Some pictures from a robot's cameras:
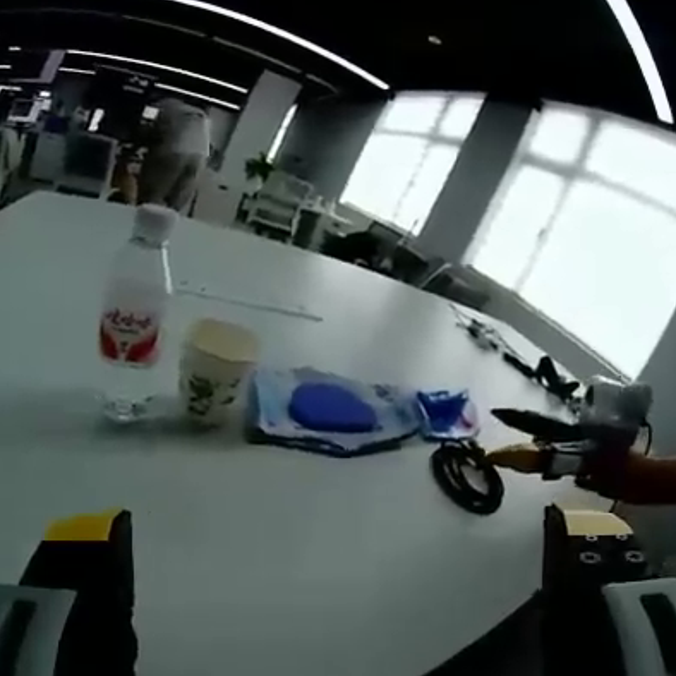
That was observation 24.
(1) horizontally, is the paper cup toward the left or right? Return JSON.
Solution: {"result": "left"}
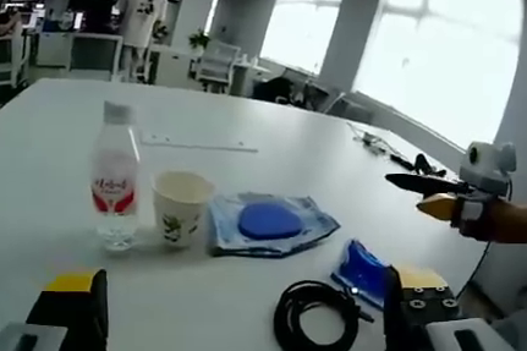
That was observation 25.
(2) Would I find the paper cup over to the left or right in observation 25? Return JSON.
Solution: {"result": "left"}
